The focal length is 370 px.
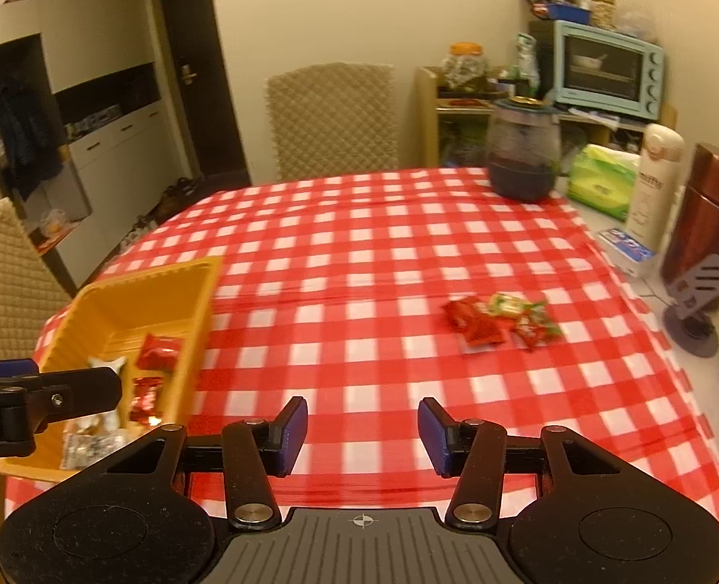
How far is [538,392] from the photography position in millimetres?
296

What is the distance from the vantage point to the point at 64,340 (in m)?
0.335

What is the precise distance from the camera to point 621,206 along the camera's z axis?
0.507 meters

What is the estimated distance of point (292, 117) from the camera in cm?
117.5

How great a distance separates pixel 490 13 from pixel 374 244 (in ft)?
4.107

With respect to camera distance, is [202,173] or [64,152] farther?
[202,173]

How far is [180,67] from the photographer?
8.471 ft

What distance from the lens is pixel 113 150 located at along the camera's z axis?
2086 mm

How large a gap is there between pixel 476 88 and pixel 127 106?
269.3 cm

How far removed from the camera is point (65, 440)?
0.267m

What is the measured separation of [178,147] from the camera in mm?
2908

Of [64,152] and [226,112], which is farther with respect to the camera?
[226,112]

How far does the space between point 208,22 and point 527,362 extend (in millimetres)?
3441

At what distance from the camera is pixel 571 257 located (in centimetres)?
43.4

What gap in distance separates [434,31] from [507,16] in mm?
306

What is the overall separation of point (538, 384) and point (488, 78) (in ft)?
3.851

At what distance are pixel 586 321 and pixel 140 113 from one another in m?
3.165

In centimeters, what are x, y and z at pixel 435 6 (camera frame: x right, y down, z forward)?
(28.1, -108.7, 108.3)

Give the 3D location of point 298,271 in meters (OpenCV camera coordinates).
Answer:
(-0.078, -0.026, 0.479)

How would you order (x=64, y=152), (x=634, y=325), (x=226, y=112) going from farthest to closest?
(x=226, y=112), (x=64, y=152), (x=634, y=325)

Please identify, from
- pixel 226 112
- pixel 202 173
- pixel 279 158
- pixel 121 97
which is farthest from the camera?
pixel 202 173

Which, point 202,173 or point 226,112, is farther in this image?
point 202,173

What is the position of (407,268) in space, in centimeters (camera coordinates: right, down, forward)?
(5.9, -2.9, 45.8)
